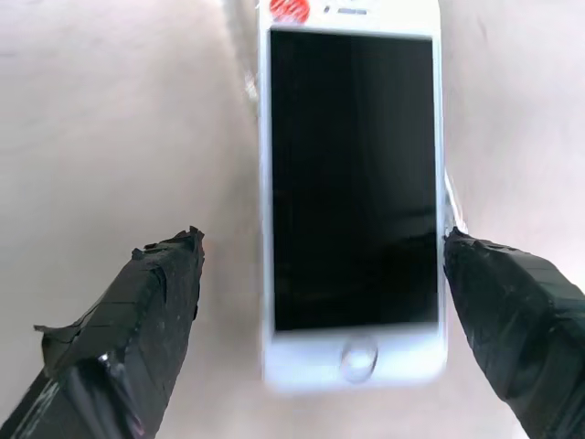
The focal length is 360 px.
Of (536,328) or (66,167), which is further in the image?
(66,167)

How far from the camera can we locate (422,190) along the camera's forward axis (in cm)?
9.9

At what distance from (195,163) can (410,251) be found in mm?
67

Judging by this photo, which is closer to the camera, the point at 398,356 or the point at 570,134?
the point at 398,356

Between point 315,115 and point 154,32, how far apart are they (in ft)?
0.180

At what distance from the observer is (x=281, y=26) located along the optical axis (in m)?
0.095

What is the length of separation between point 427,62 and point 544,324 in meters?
0.075

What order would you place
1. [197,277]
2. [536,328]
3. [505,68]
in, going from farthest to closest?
[505,68] → [197,277] → [536,328]

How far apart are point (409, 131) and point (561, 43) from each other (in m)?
0.080

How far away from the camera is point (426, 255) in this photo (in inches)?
3.89

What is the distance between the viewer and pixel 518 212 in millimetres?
127

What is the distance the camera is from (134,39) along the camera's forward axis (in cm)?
10.4

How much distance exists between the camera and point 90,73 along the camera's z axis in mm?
102

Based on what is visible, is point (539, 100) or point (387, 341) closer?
point (387, 341)

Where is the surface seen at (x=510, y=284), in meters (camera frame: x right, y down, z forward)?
(0.043, 0.013, 0.069)

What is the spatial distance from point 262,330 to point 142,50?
8.7cm

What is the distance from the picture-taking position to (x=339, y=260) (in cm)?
9.7

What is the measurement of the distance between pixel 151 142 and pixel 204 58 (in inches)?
1.17

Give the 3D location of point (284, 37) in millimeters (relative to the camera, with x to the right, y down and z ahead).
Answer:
(-1, -48, 94)

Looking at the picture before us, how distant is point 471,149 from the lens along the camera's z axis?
123 millimetres

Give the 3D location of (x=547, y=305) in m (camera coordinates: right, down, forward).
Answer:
(0.044, 0.015, 0.061)

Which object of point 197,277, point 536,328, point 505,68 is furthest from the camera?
point 505,68

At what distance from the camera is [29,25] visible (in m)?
0.099
